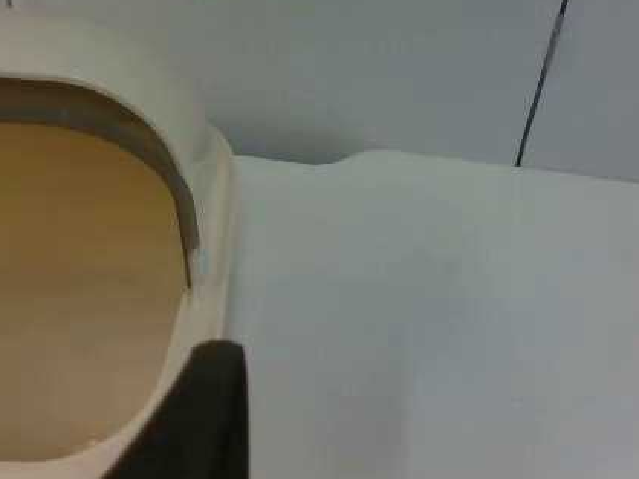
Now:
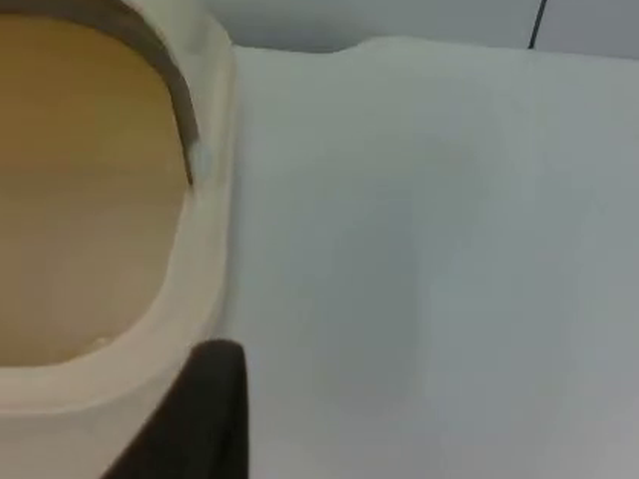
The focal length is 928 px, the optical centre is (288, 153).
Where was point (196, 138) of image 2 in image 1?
[196, 244]
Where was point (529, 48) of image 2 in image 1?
[516, 165]
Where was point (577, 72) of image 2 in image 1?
[563, 190]
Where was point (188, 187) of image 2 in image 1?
[186, 290]
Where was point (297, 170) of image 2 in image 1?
[291, 277]
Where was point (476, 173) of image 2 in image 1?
[465, 285]
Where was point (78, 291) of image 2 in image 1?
[72, 392]
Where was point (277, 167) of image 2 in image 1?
[272, 273]
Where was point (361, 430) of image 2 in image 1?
out of view
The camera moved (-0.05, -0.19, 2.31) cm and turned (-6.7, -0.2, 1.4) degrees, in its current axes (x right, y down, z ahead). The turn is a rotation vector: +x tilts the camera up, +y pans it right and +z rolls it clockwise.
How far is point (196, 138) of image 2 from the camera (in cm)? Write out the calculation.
In image 1: (196, 244)
Lens distortion: small
Corrected for the turn = (196, 244) rotated by (6.7, 0.2, -1.4) degrees = (201, 137)
Parallax in x = 201 - 196 = 5 px, too small to triangulate
Depth ≈ 41.2 cm
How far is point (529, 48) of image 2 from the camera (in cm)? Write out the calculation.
In image 1: (516, 165)
Lens distortion: small
Corrected for the turn = (516, 165) rotated by (6.7, 0.2, -1.4) degrees = (520, 50)
Parallax in x = 520 - 529 = -9 px, too small to triangulate
Depth ≈ 70.7 cm
